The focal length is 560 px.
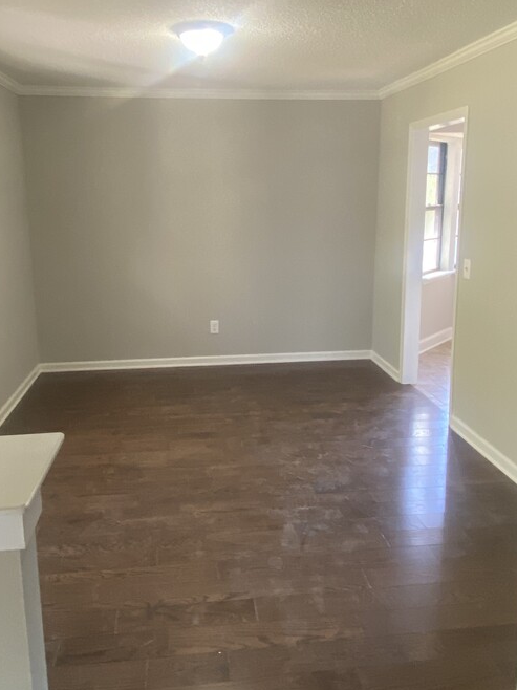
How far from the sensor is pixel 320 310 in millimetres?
5297

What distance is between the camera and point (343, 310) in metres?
5.33

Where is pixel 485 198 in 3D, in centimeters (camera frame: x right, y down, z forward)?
(138, -89, 338)

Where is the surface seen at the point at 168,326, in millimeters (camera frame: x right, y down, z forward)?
(-837, -175, 5150)

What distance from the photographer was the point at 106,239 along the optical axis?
4886 millimetres

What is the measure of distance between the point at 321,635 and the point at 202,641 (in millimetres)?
434

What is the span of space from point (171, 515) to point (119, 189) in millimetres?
3039

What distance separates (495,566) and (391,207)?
314 centimetres

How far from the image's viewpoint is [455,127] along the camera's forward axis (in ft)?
17.6

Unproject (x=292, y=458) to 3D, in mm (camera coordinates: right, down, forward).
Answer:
(204, 692, 3479)

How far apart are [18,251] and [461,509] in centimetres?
372

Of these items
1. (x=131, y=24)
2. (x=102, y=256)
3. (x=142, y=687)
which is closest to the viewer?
(x=142, y=687)

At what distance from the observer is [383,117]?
4.87 meters

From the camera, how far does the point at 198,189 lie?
488cm

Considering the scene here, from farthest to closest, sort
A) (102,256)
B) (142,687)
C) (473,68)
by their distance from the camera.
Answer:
(102,256), (473,68), (142,687)

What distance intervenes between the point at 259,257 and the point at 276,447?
6.79 ft

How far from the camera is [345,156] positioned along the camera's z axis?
16.3 feet

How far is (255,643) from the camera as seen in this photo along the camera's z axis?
6.86 feet

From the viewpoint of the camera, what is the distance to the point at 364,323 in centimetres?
540

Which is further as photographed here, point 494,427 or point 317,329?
point 317,329

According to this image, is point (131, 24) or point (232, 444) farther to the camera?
point (232, 444)

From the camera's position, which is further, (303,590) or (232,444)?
(232,444)

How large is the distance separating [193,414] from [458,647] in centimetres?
242
